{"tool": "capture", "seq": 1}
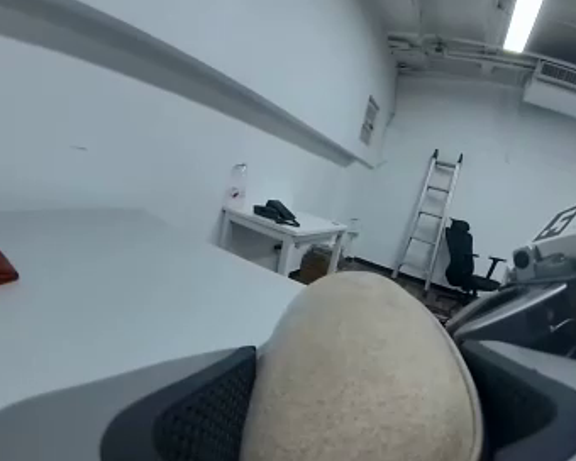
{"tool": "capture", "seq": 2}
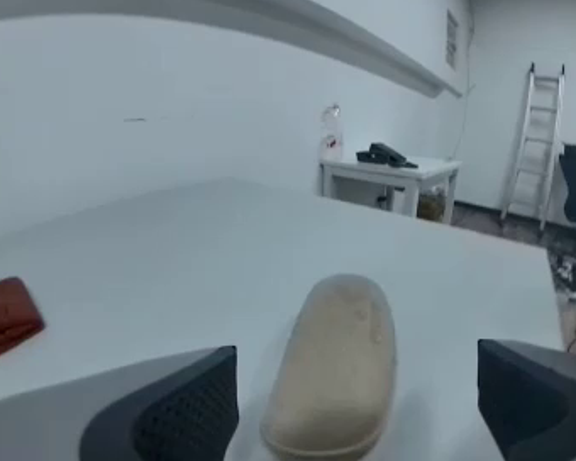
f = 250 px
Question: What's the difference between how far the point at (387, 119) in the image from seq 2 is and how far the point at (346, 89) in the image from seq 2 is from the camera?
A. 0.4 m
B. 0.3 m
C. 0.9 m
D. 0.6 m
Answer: B. 0.3 m

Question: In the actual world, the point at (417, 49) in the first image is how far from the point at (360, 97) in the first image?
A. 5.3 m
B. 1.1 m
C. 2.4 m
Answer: B. 1.1 m

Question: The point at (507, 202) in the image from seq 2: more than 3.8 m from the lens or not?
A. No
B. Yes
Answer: A. No

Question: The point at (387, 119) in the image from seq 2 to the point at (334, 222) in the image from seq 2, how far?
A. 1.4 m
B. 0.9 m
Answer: A. 1.4 m

